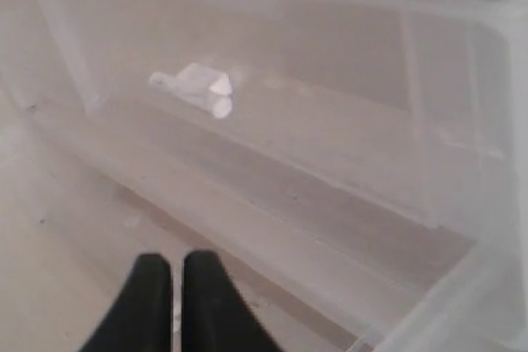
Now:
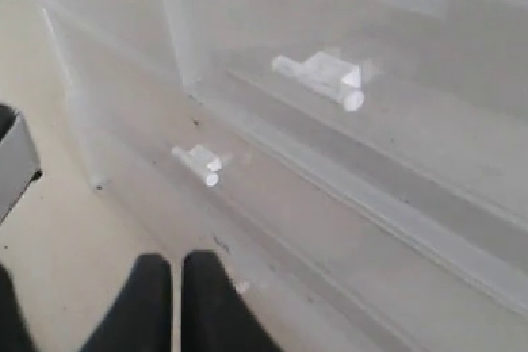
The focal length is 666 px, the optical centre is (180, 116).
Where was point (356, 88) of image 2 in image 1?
[224, 95]
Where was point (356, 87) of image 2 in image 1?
[224, 94]
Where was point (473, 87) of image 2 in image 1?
[321, 82]
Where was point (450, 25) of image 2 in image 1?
[288, 24]
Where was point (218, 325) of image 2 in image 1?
on the gripper
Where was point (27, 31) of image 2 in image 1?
out of view
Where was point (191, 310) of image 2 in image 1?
on the gripper
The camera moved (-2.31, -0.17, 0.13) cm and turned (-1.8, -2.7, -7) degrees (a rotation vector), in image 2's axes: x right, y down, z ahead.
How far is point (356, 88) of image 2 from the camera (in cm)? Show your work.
Same point in image 1: (224, 95)
Lens distortion: small
Corrected for the turn = (224, 95) rotated by (1.8, 2.7, 7) degrees = (259, 81)
Shift in x = 259 - 356 = -97 px
Pixels from centre = 259 - 180 = 79 px
Depth = (focal length · move right - pixels from centre · move ahead) / shift = (666 · (-2.31) - 79 · 0.13) / (-97) = (-1538.46 - 10.27) / (-97) = -1548.73 / (-97) = 16.0 cm
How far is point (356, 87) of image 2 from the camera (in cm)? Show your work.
Same point in image 1: (224, 94)
Lens distortion: small
Corrected for the turn = (224, 94) rotated by (1.8, 2.7, 7) degrees = (259, 80)
Shift in x = 259 - 356 = -97 px
Pixels from centre = 259 - 180 = 79 px
Depth = (focal length · move right - pixels from centre · move ahead) / shift = (666 · (-2.31) - 79 · 0.13) / (-97) = (-1538.46 - 10.27) / (-97) = -1548.73 / (-97) = 16.0 cm
